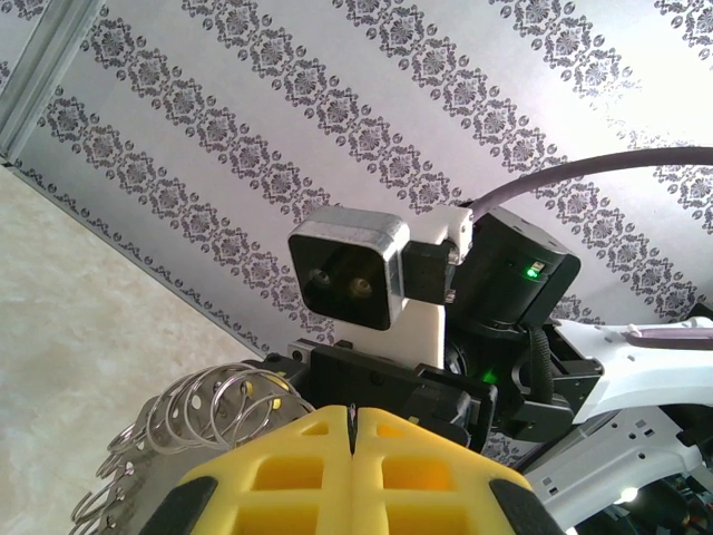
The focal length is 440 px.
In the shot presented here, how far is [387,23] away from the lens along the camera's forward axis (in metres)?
0.587

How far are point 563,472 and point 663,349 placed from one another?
17.3cm

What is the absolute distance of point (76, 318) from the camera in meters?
0.469

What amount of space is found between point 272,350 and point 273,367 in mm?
580

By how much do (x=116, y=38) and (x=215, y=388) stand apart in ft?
2.070

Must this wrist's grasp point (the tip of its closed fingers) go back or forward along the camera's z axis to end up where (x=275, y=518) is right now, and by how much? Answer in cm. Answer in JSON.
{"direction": "back", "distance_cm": 3.4}

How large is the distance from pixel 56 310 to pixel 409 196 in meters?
0.474

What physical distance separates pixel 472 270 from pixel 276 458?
7.24 inches

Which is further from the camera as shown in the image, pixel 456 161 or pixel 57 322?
pixel 456 161

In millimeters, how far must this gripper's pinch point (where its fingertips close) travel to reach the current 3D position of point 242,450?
29

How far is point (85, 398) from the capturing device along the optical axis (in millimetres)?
406

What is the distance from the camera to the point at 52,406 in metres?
0.378

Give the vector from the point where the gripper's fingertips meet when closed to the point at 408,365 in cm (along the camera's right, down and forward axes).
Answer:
(2.6, 0.8, 10.2)

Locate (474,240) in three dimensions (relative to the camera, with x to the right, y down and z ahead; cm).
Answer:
(6.7, -1.7, 23.5)

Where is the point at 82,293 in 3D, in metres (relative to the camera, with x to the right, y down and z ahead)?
(-0.308, 0.026, 0.503)

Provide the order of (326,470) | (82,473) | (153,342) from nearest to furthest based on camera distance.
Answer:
(326,470) < (82,473) < (153,342)

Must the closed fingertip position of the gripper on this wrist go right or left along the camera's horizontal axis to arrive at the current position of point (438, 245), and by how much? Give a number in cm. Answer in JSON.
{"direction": "right", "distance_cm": 3.2}

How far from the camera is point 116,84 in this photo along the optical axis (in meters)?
0.625

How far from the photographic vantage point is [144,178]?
2.186 feet

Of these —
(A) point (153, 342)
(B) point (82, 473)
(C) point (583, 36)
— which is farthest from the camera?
(C) point (583, 36)

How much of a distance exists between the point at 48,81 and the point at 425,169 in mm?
554

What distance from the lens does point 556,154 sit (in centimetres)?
63.4

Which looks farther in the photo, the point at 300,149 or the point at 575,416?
the point at 300,149

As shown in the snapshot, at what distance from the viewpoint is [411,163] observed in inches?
25.36

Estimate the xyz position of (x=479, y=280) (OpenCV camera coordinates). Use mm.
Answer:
(70, 5, 234)

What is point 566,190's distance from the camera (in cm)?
65.1

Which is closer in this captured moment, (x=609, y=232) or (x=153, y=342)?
(x=153, y=342)
